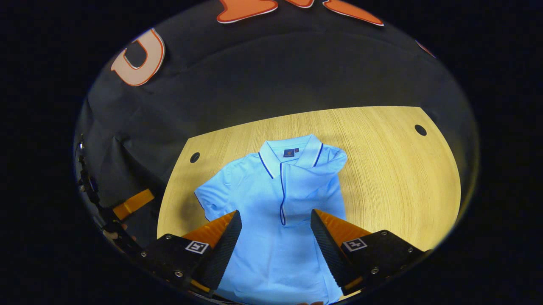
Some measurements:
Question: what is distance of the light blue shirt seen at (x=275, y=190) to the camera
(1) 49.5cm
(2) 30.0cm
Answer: (2) 30.0cm

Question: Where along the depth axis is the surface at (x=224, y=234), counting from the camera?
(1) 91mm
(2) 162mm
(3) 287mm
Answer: (1) 91mm

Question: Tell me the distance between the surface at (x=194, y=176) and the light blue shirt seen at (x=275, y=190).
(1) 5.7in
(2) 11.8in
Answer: (2) 11.8in

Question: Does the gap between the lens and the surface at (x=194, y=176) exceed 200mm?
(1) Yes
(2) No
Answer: (1) Yes

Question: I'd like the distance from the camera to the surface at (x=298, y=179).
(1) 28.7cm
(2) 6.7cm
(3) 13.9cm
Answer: (1) 28.7cm

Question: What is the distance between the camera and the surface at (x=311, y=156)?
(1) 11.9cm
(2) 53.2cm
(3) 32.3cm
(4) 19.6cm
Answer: (3) 32.3cm

